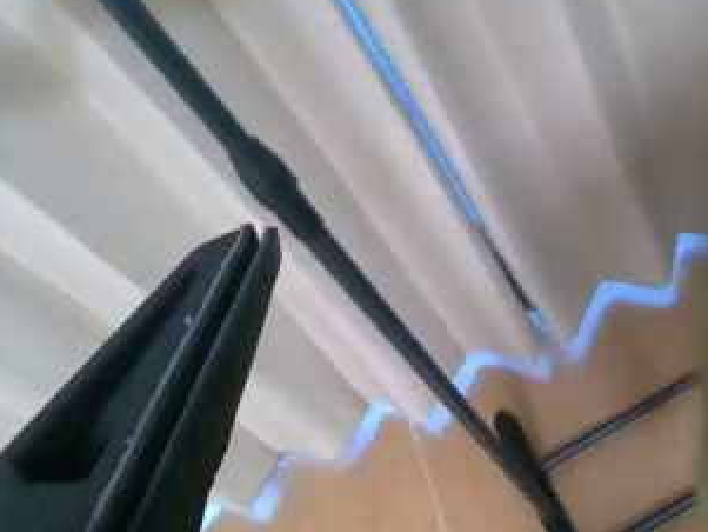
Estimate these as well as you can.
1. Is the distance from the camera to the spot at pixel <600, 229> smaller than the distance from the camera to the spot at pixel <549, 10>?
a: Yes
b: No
b
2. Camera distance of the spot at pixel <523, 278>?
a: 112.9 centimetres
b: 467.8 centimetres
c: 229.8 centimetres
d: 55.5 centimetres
a
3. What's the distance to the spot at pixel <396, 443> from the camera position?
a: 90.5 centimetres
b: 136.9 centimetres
b
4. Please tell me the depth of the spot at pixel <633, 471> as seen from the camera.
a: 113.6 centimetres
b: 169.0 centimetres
a
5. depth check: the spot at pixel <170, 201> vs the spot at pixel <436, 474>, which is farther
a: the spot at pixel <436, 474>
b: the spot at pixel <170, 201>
a
